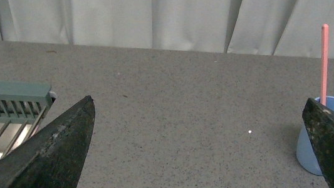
Input: Is the blue cup at (x=330, y=131) on the gripper's right or left side? Reply in plain English.
Output: Right, no doubt.
Input: Distance of the blue cup at (x=330, y=131) from the lens? Reply in plain English.
Output: Approximately 8.3 centimetres.
